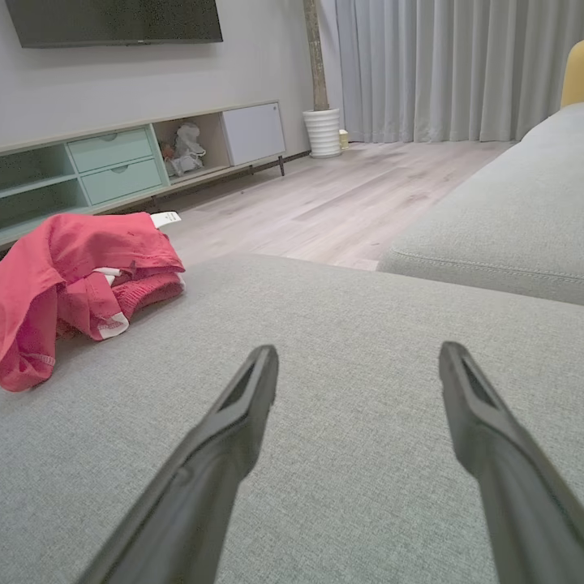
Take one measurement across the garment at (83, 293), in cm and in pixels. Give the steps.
Real size: about 13.5 cm
Opposite edges: (41, 225), (111, 338)
Apparent size = sqrt((111 - 41)^2 + (338 - 225)^2) = 133 px
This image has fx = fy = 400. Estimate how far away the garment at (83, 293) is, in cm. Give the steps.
Depth = focal length * real size / apparent size = 400 * 13.5 / 133 = 40.6 cm
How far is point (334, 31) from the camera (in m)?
3.726
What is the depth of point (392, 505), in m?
0.214
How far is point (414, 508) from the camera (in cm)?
21.2
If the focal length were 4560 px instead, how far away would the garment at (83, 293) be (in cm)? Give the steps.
Depth = focal length * real size / apparent size = 4560 * 13.5 / 133 = 462.9 cm
